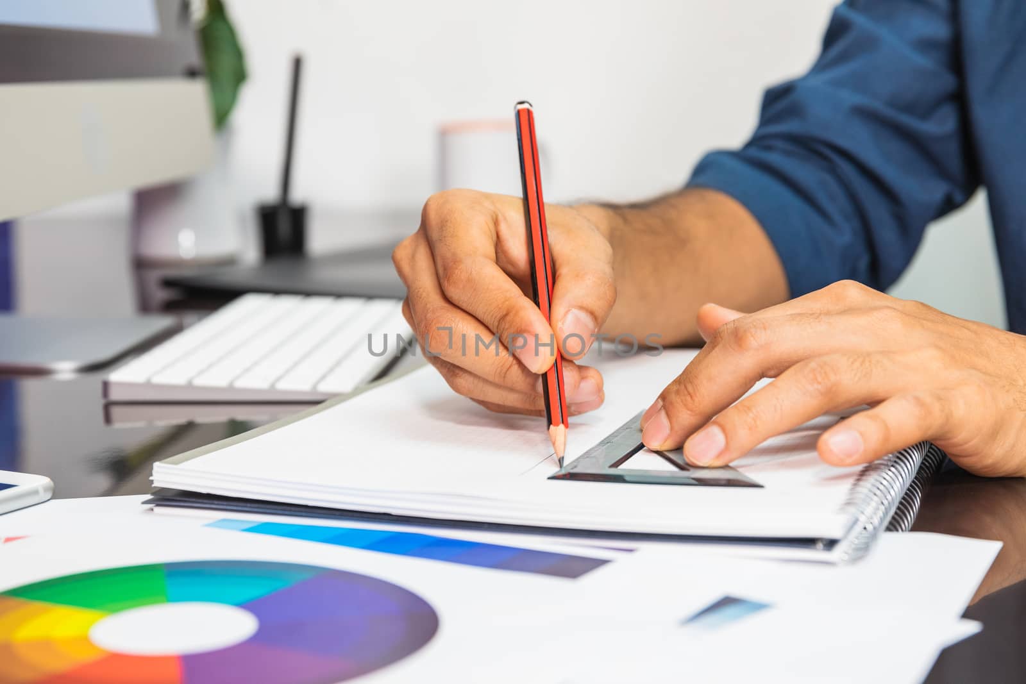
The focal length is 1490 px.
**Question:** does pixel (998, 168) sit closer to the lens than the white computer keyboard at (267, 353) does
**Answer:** No.

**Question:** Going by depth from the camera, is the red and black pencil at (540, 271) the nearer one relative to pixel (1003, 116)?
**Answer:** Yes.

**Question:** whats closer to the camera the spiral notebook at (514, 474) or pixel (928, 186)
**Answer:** The spiral notebook at (514, 474).

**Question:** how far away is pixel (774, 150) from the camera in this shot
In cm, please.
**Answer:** 97.9 centimeters.

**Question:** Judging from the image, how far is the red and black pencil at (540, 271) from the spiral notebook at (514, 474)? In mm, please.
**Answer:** 90 millimeters.

